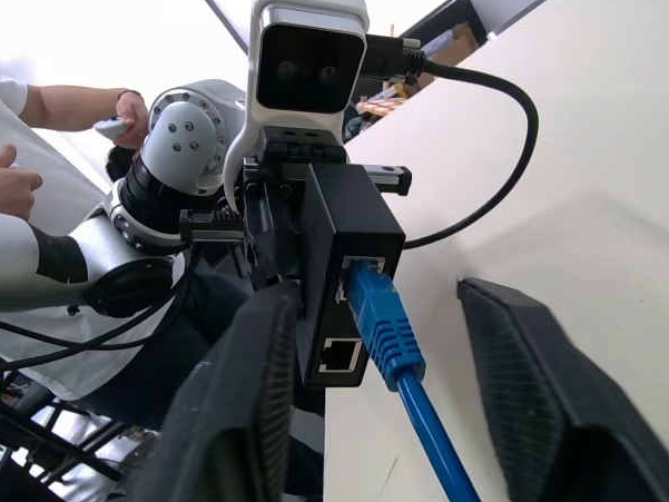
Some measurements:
Which is at a greater distance from the camera, the surface at column 369, row 305 or the surface at column 253, row 88?
The surface at column 253, row 88.

Need depth of the surface at column 219, row 170 from the camera.
Approximately 10.4 inches.

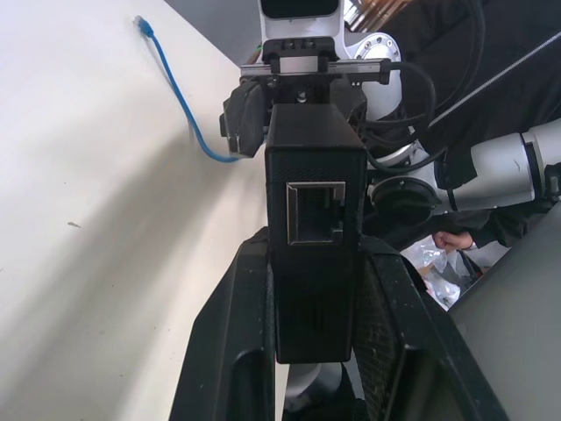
Which is at a greater distance from the camera, the surface at column 68, row 201 or the surface at column 365, row 329?
The surface at column 68, row 201.

Need depth of the surface at column 24, row 287 from the camera.
Approximately 6.5 inches.

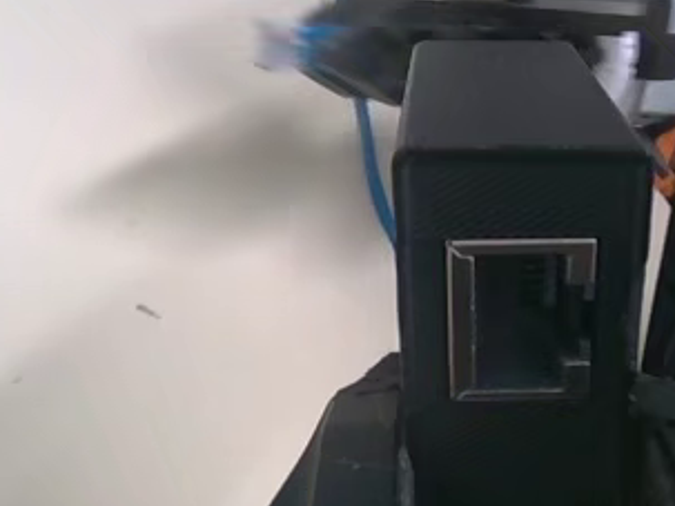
Which is at a greater distance from the camera, the surface at column 433, row 500 or the surface at column 61, row 190?
The surface at column 61, row 190.

Need depth of the surface at column 631, row 23 from the camera.
Approximately 10.9 inches.

